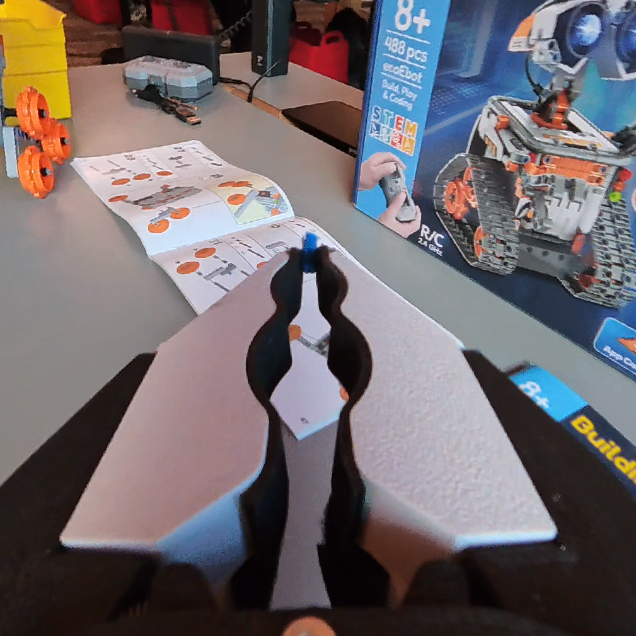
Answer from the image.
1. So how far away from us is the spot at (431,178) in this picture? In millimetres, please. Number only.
358
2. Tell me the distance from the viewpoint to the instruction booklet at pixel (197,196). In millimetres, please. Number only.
399
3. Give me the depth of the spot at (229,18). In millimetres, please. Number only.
3357
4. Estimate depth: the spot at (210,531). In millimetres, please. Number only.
68
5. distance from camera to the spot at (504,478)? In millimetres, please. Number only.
73
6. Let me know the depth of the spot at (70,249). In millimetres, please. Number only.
358
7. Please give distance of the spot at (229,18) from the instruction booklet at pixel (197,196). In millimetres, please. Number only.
3576
